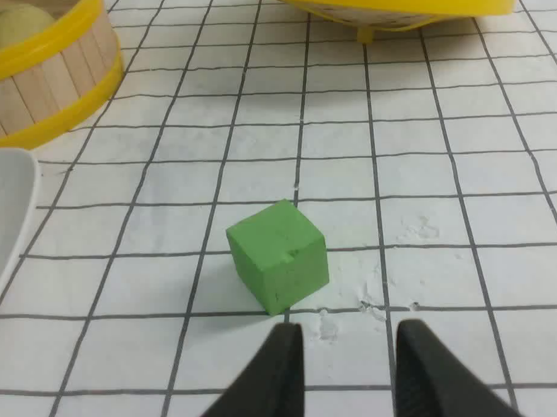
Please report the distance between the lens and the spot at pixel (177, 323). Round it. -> about 27 centimetres
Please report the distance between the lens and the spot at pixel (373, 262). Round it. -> about 28 centimetres
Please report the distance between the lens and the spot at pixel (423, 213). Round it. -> about 31 centimetres
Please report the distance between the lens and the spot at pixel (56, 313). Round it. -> about 28 centimetres
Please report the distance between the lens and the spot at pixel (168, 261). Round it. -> about 30 centimetres
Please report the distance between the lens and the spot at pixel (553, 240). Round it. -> about 28 centimetres
